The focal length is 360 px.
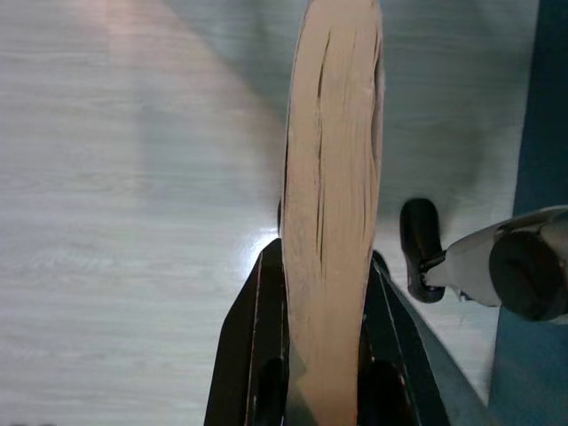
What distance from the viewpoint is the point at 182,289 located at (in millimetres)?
614

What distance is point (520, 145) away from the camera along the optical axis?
62.0 cm

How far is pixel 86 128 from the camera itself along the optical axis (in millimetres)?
594

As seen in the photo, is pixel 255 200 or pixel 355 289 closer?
pixel 355 289

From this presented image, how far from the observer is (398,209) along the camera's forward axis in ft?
2.029

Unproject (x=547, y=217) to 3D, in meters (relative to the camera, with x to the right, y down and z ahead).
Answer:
(0.220, 0.007, 0.304)

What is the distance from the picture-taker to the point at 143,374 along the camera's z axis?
0.627m

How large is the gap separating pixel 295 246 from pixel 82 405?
0.749 meters

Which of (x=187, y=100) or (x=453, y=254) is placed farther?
(x=187, y=100)

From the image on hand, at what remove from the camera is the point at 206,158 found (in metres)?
0.601

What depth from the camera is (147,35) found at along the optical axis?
0.589 metres

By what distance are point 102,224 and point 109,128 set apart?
0.528ft

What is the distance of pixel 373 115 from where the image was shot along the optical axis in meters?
0.069

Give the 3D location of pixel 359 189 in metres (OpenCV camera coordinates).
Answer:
(0.014, -0.004, 0.067)

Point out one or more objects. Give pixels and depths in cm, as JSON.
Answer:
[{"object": "pale floor", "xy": [115, 223], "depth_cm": 60.6}]

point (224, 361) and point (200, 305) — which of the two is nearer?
point (224, 361)

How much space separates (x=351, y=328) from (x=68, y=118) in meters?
0.665

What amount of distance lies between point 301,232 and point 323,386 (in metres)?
0.028
